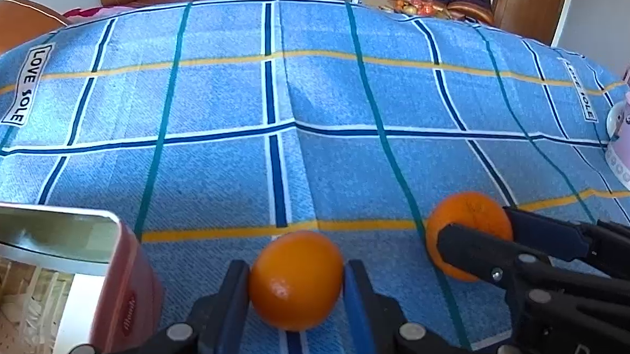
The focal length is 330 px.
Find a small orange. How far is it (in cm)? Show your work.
Location: (297, 276)
Opposite edges: (251, 272), (340, 288)
Span in pixels = √((340 − 251)² + (288 − 272)²) = 90 px
Physical span ≈ 3.2 cm
Distance = focal length × physical span ÷ span in pixels = 330 × 3.2 ÷ 90 = 11.7 cm
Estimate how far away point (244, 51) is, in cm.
25.7
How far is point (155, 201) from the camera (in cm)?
17.6
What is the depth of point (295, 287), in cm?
10.6
